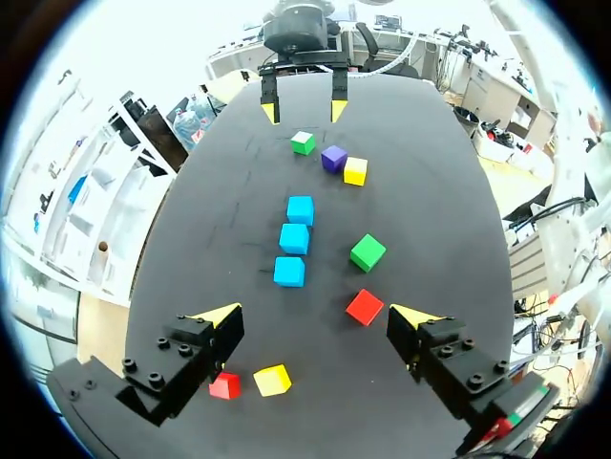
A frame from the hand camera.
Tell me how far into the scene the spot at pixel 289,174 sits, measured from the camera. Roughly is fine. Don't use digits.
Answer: Thirty-three centimetres
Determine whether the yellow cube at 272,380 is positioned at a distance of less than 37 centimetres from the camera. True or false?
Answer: True
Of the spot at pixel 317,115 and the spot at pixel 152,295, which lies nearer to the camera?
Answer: The spot at pixel 152,295
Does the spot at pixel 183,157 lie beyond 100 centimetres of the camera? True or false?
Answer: True
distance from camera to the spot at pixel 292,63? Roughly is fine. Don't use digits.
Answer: Twenty-one centimetres
